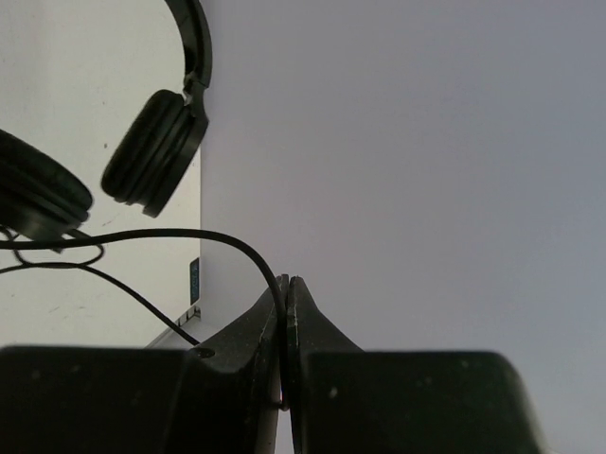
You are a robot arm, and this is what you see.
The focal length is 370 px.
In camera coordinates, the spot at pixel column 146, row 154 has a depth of 18.5 centimeters.
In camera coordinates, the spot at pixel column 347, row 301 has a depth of 73.0 centimeters.
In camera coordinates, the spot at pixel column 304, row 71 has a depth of 59.3 centimeters.
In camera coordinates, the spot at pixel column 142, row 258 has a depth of 63.0 centimeters.
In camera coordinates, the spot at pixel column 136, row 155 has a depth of 18.4 centimeters.
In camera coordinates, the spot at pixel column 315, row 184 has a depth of 66.0 centimeters.
